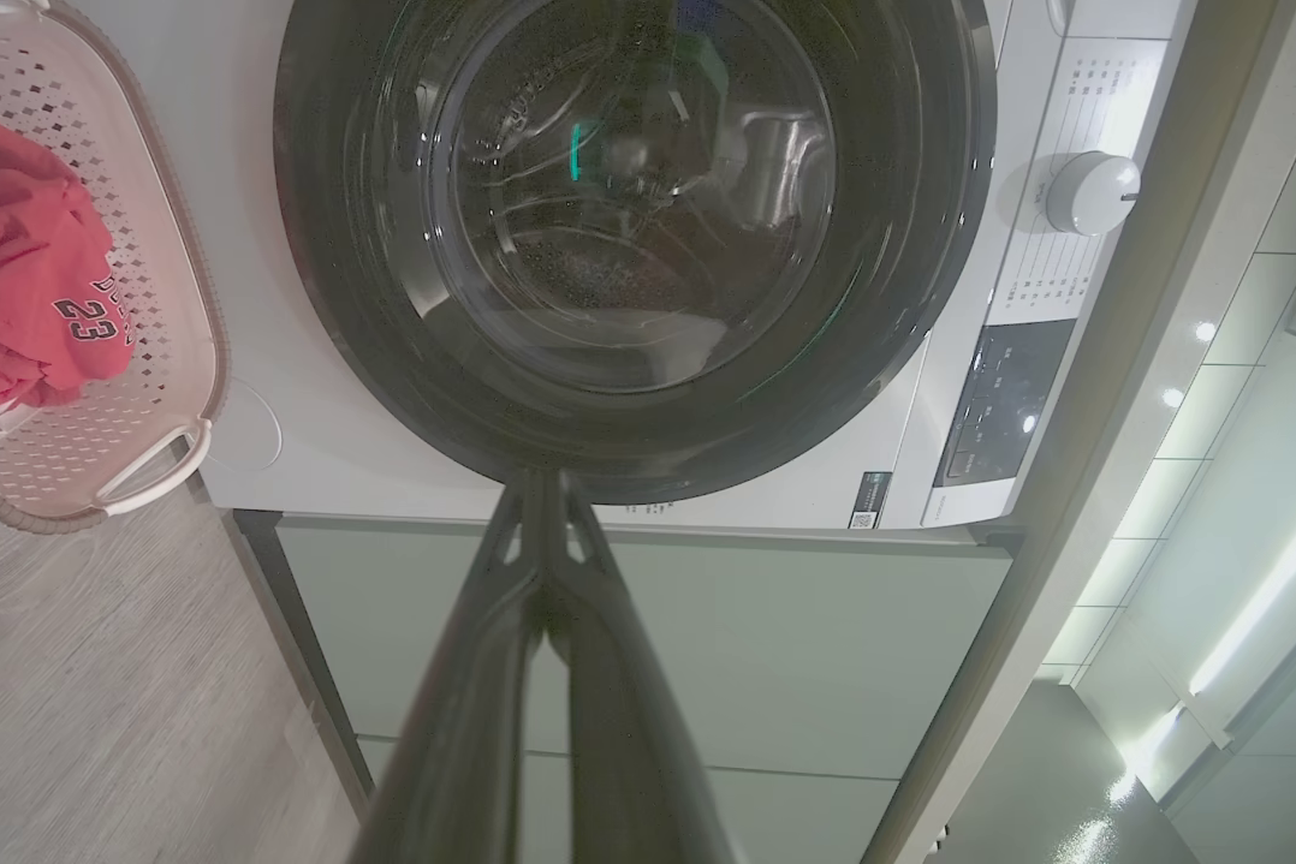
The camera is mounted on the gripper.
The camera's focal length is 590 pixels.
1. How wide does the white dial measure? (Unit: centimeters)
Something like 6.1 cm.
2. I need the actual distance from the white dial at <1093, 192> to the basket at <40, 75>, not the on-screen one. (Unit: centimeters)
My estimate is 73.1 cm.
